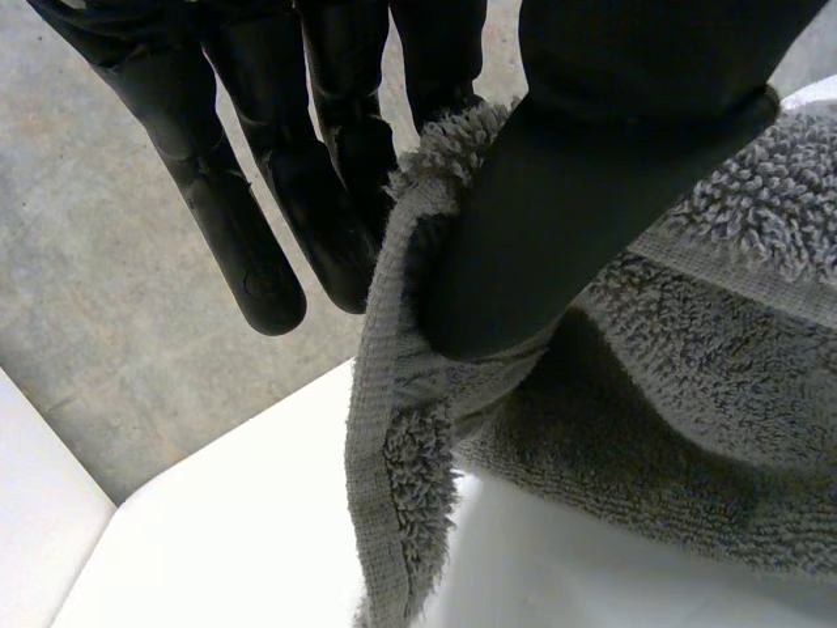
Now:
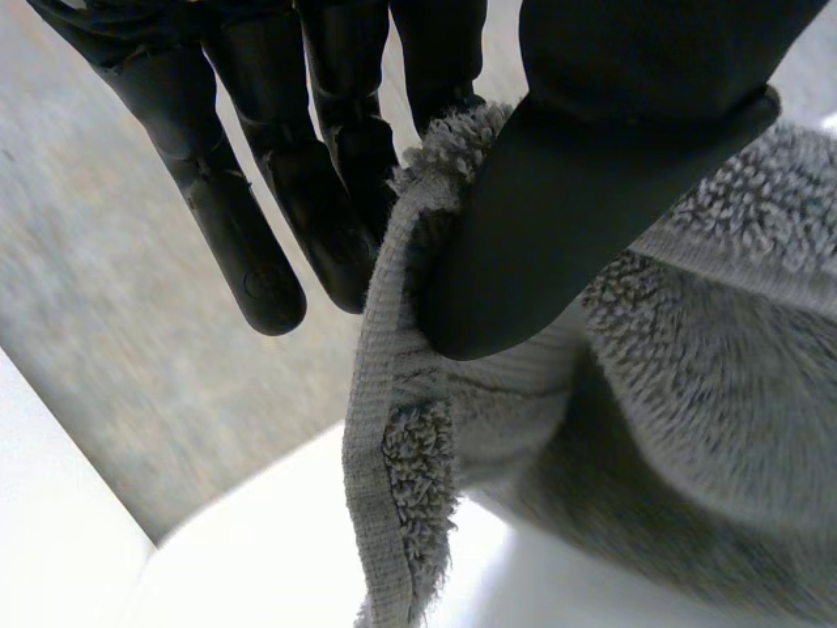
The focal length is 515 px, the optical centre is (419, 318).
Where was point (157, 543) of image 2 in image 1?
[119, 505]
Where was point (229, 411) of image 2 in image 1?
[192, 371]
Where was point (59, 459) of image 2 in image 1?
[10, 417]
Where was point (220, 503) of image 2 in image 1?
[183, 464]
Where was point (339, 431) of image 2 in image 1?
[305, 392]
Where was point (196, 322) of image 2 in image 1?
[157, 279]
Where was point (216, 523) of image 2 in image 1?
[177, 484]
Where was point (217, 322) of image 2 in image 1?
[179, 279]
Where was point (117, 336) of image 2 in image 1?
[72, 292]
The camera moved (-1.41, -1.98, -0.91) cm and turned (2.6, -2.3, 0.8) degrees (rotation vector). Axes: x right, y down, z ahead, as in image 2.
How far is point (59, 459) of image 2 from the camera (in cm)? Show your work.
In image 1: (10, 417)
Lens distortion: small
Without the rotation = (10, 417) rotated by (-2.6, 2.3, -0.8) degrees = (40, 444)
Parallax in x = 40 - 59 = -19 px
Pixels from centre = 40 - 419 = -379 px
Depth = (focal length * move right - pixels from centre * move ahead) / parallax = (515 * (-1.41) - (-379) * (-0.91)) / (-19) = (-726.15 - 344.89) / (-19) = -1071.04 / (-19) = 56.4 cm
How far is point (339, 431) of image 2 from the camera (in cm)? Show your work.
In image 1: (305, 392)
Lens distortion: small
Without the rotation = (305, 392) rotated by (-2.6, 2.3, -0.8) degrees = (327, 417)
Parallax in y = 417 - 431 = -14 px
Pixels from centre = 417 - 318 = 99 px
Depth = (focal length * move down - pixels from centre * move ahead) / parallax = (515 * (-1.98) - 99 * (-0.91)) / (-14) = (-1019.7 - (-90.09)) / (-14) = -929.61 / (-14) = 66.4 cm
